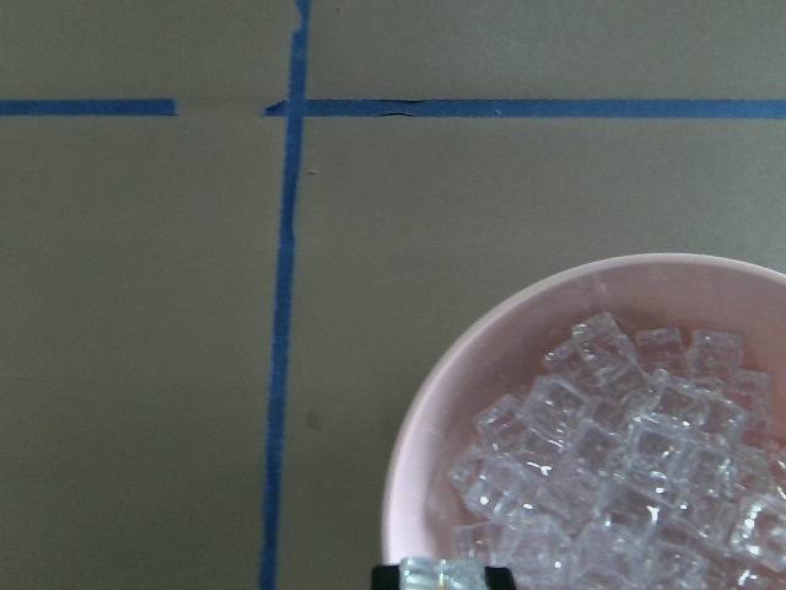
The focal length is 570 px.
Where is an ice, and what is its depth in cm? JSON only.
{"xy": [661, 349], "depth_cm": 25.5}
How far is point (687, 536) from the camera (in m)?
0.237
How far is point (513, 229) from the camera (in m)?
0.305
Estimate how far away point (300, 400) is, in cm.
31.2
